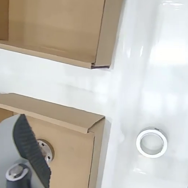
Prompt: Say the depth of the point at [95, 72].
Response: 29.5 centimeters

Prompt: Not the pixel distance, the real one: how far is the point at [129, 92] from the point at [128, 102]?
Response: 1.7 centimeters

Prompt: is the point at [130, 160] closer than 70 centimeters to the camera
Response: yes

